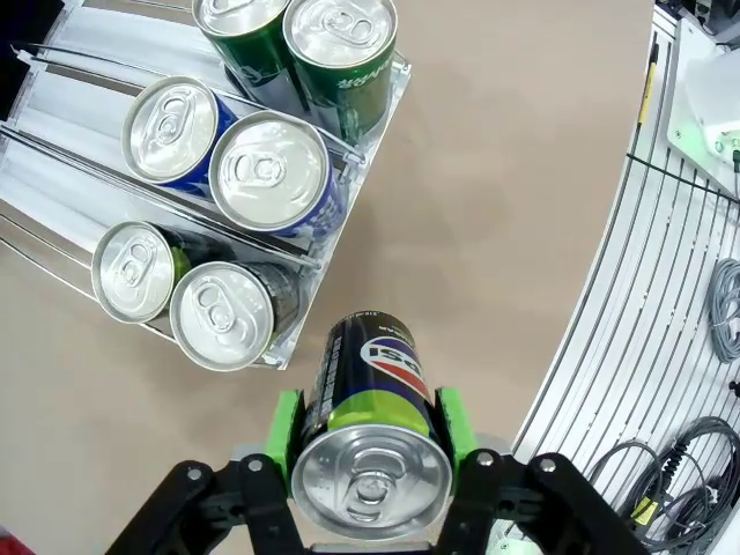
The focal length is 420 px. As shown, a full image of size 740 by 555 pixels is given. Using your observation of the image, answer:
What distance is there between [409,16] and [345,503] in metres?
0.346

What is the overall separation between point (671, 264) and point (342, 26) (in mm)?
514

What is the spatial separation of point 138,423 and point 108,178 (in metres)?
0.215

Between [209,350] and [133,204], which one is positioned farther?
[133,204]

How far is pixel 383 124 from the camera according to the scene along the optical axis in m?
0.286

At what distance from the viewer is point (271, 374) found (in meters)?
0.315

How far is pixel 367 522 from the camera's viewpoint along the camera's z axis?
11.3cm

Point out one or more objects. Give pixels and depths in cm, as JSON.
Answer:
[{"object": "dispenser", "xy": [47, 174], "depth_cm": 29.4}, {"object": "black-and-green can", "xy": [372, 367], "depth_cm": 14.1}]

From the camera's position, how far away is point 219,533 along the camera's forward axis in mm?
97

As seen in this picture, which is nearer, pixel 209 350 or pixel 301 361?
pixel 209 350

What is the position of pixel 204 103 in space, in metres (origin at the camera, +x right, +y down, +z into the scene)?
(-0.075, -0.079, 0.165)

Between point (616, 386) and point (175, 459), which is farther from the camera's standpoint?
point (616, 386)

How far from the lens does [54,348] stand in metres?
0.308

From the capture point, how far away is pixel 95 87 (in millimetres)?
291

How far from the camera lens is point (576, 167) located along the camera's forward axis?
312 millimetres

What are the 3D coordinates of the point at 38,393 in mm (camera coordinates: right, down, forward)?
(-333, 114, 310)

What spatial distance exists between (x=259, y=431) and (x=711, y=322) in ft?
1.983

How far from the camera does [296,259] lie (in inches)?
11.66
